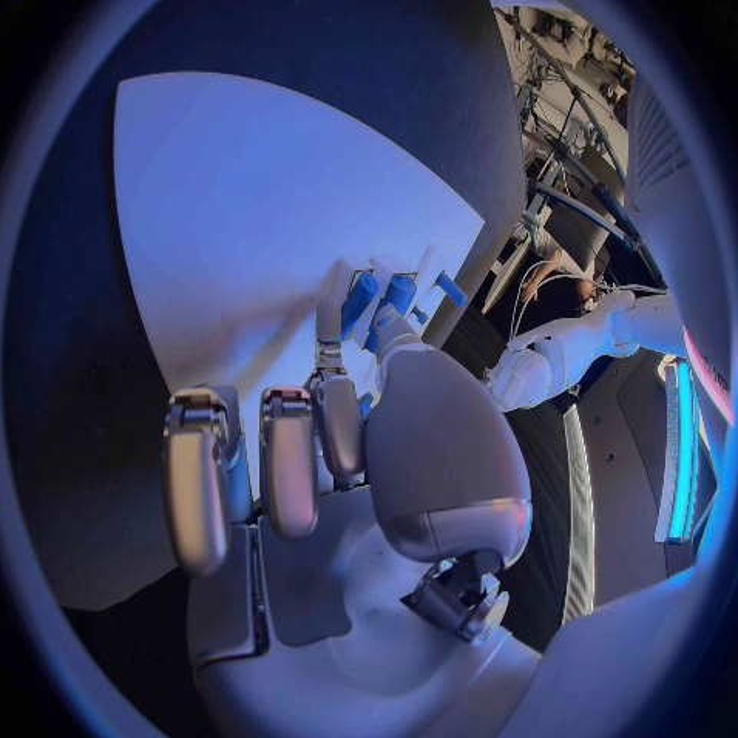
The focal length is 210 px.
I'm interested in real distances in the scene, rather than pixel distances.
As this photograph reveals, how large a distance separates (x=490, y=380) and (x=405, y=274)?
0.956 ft

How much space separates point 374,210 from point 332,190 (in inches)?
1.45

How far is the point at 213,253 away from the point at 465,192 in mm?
239

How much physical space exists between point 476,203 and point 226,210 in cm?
28.0

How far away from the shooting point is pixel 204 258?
6.5cm

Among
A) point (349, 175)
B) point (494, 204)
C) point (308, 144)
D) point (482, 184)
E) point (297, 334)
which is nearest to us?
point (308, 144)

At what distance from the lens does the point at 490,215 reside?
0.924ft

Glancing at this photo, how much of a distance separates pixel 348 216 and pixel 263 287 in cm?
5.8

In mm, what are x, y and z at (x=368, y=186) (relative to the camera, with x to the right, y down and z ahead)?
(0, -86, 104)

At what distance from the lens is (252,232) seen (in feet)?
0.248

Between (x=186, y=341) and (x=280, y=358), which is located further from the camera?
(x=280, y=358)

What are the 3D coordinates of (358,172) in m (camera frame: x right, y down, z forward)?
(-0.005, -0.085, 0.093)

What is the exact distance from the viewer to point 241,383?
0.125m

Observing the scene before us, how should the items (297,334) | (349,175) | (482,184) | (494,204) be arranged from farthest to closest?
1. (494,204)
2. (482,184)
3. (297,334)
4. (349,175)

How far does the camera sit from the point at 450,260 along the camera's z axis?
0.850 feet

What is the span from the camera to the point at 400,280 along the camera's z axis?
155mm

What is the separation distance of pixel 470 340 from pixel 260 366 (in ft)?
7.088

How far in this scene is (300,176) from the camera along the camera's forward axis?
7.5 cm

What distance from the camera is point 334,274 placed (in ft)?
0.429

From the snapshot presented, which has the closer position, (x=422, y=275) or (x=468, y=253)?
(x=422, y=275)

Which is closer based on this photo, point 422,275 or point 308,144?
point 308,144

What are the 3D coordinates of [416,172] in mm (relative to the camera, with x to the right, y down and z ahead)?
(34, -112, 120)

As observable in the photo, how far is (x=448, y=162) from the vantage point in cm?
13.6
